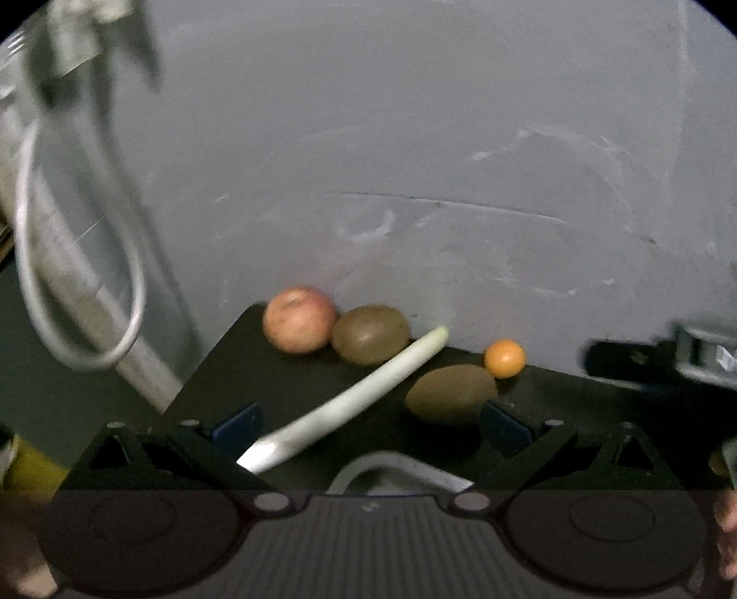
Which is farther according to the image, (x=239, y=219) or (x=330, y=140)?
(x=239, y=219)

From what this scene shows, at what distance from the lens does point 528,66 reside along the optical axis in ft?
0.408

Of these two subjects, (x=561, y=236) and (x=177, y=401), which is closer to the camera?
(x=561, y=236)

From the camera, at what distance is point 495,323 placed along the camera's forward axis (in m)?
0.268

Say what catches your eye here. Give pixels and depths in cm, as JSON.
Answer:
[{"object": "leek", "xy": [350, 400], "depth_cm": 25.5}]

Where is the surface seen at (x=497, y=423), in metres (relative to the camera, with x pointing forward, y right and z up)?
(0.126, 0.049, -0.041)

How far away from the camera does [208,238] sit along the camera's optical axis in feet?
1.144

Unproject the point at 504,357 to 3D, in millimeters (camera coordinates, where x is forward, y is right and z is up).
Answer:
(257, 102, -29)

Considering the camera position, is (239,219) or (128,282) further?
(128,282)

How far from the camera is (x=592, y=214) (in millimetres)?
167

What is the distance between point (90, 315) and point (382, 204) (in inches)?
19.34

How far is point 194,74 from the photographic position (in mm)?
193

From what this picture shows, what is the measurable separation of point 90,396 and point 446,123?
2.996 ft

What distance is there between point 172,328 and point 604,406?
642 mm

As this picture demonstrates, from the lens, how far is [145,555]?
0.117 feet

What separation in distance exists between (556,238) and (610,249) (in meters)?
0.038

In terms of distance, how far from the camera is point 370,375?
0.267 m

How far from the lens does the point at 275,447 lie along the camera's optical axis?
23.5 centimetres
